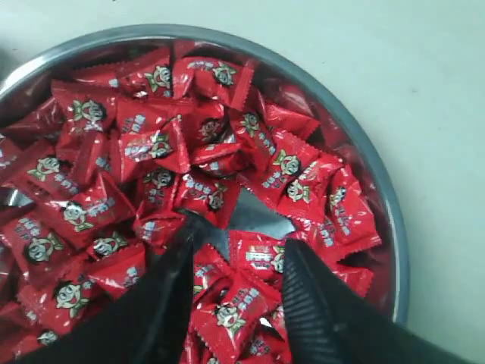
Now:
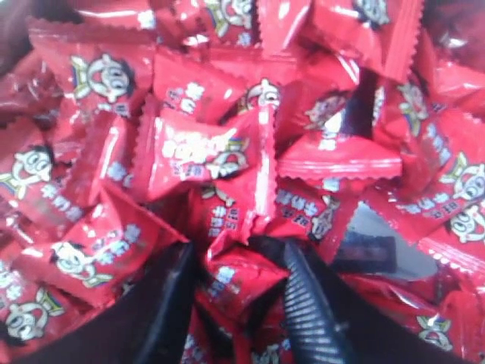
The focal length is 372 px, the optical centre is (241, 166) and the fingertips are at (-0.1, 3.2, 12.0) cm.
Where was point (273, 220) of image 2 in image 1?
[186, 197]
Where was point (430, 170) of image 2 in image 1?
[265, 157]
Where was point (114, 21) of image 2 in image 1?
[95, 83]
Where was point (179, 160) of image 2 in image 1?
[134, 153]
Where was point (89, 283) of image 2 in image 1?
[78, 228]
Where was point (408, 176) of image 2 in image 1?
[254, 161]
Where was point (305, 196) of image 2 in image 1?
[203, 182]
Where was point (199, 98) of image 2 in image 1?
[142, 123]
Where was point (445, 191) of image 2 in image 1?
[277, 170]
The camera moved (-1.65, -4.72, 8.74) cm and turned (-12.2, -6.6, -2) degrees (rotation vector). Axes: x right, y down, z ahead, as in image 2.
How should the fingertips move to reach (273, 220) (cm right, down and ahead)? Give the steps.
Match in image 1: (186, 197)
Lens distortion: small
Without the rotation = (186, 197) rotated by (12.2, 6.6, 2) degrees = (230, 116)
Shift in y = 116 - 220 = -104 px
Pixels from centre = 116 - 166 = -50 px
Depth = (focal length * move down - pixels from centre * move ahead) / shift = (372 * (-4.72) - (-50) * 8.74) / (-104) = (-1755.84 - (-437)) / (-104) = -1318.84 / (-104) = 12.7 cm
Right of the camera = (x - centre x) * depth / focal length = (273 - 241) * 12.7 / 372 = 1.1 cm
Down from the camera = (y - centre y) * depth / focal length = (220 - 166) * 12.7 / 372 = 1.8 cm
Offset = (right, down, depth) - fingertips = (1.1, 1.8, 12.7) - (-0.1, 3.2, 12.0) = (1.2, -1.4, 0.7) cm
If I closed now, would that point be between the fingertips? maybe
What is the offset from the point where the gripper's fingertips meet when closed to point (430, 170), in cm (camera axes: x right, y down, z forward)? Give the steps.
Match in image 1: (265, 157)
Lens distortion: small
Without the rotation = (265, 157) rotated by (12.2, 6.6, 2) degrees = (312, 77)
Shift in x = 312 - 430 = -118 px
Pixels from centre = 312 - 241 = 71 px
Depth = (focal length * move right - pixels from centre * move ahead) / shift = (372 * (-1.65) - 71 * 8.74) / (-118) = (-613.8 - 620.54) / (-118) = -1234.34 / (-118) = 10.5 cm
Right of the camera = (x - centre x) * depth / focal length = (430 - 241) * 10.5 / 372 = 5.3 cm
Down from the camera = (y - centre y) * depth / focal length = (170 - 166) * 10.5 / 372 = 0.1 cm
Offset = (right, down, depth) - fingertips = (5.3, 0.1, 10.5) - (-0.1, 3.2, 12.0) = (5.4, -3.1, -1.5) cm
If I closed now, would that point be between the fingertips? no
